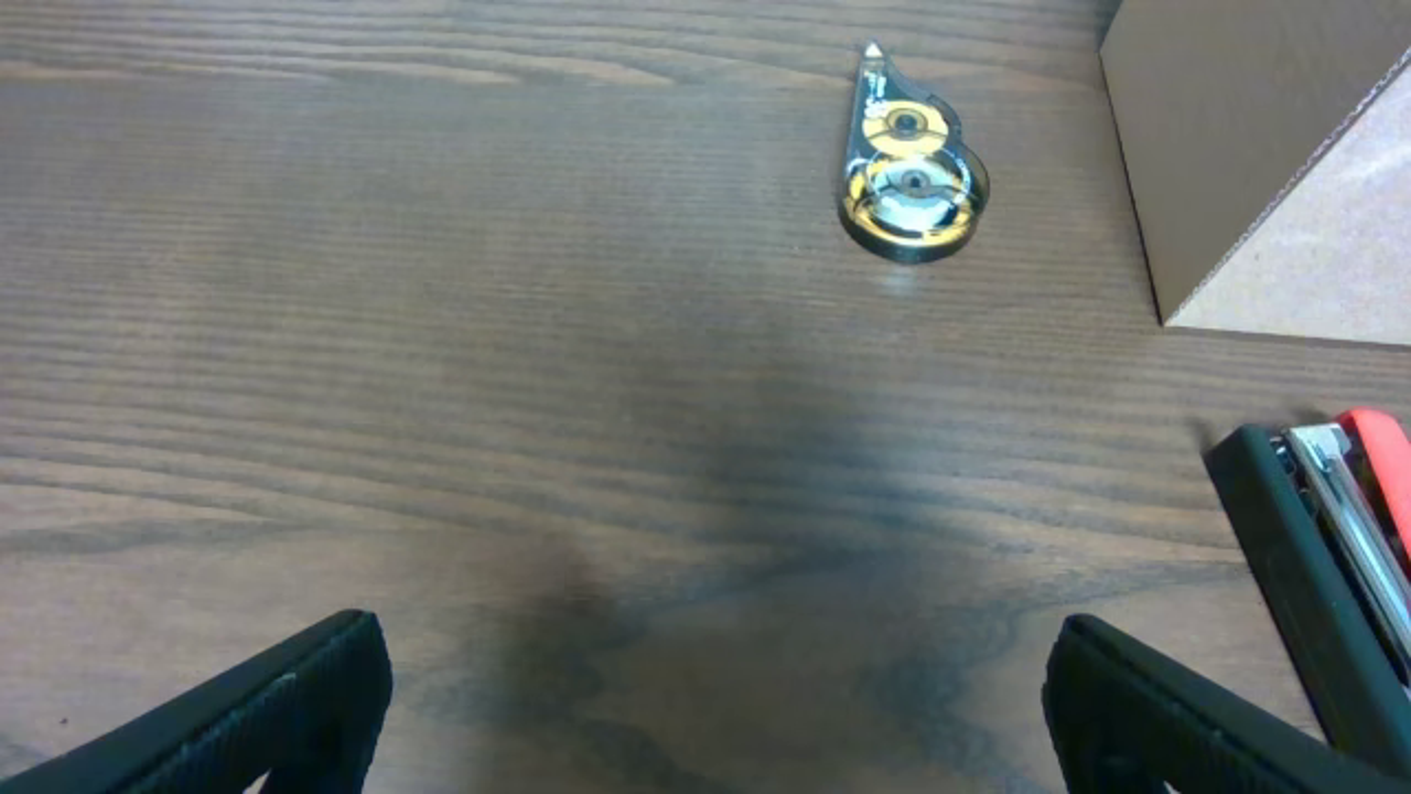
Not the length, the width: how wide is the tape roller? I need it in centimetres. Digits only.
4.6
Depth to the tape roller, please. I need it in centimetres. Digits only.
22.7
